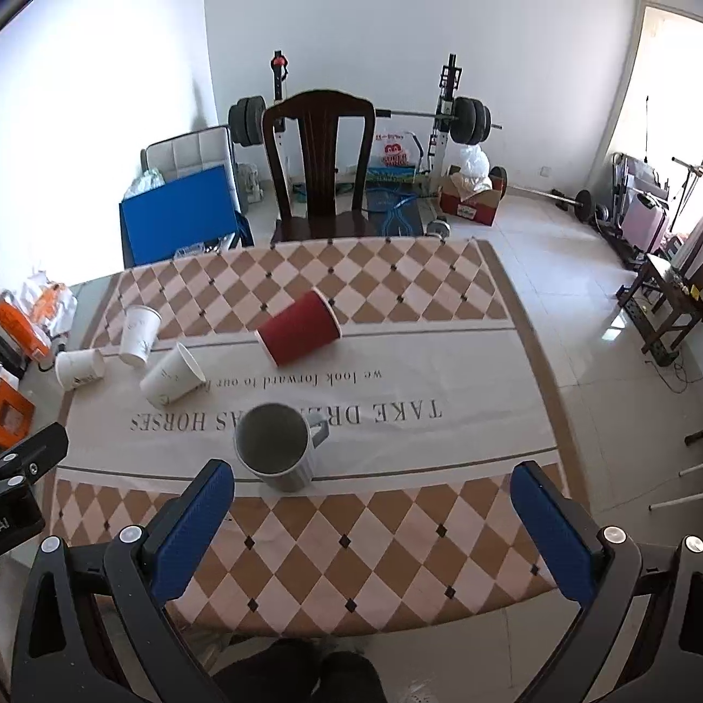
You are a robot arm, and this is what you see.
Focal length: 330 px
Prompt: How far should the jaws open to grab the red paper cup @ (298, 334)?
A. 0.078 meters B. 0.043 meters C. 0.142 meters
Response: A

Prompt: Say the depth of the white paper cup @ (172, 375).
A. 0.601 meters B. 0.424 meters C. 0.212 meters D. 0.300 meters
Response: B

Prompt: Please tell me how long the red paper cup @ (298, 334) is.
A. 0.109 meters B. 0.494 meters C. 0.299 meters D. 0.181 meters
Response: A

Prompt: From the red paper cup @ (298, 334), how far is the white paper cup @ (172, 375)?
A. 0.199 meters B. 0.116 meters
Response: A

